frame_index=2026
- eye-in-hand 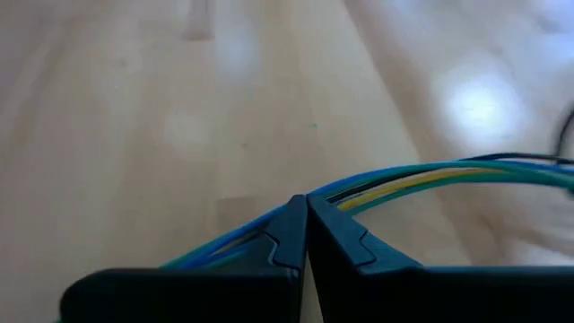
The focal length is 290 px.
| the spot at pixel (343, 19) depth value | 0.192 m |
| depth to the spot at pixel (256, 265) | 0.059 m |
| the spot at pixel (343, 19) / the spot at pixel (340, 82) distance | 0.062 m |
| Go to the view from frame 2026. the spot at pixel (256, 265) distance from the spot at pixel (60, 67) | 0.157 m |
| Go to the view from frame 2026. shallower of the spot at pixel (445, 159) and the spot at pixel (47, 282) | the spot at pixel (47, 282) |
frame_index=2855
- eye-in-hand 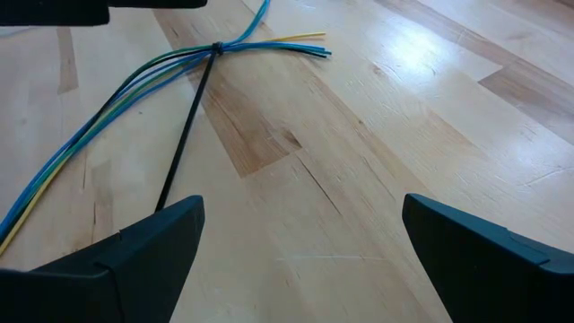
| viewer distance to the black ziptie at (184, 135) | 0.212 m |
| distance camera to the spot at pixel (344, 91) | 0.221 m |
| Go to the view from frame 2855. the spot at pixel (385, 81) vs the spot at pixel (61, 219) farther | the spot at pixel (385, 81) |
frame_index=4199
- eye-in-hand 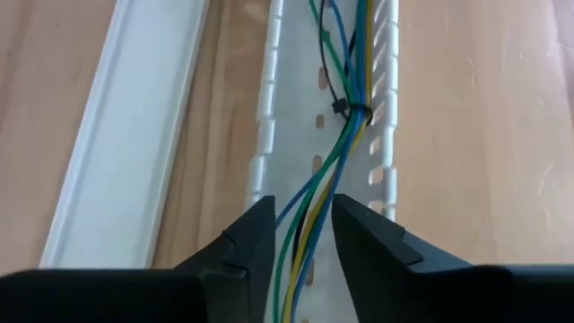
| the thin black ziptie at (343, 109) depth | 0.153 m |
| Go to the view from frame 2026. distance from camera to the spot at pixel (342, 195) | 0.119 m |
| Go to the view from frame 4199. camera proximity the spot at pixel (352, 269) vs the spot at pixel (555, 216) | the spot at pixel (352, 269) |
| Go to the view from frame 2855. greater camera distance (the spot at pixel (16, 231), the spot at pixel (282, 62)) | the spot at pixel (282, 62) |
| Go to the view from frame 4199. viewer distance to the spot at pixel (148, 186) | 0.151 m |
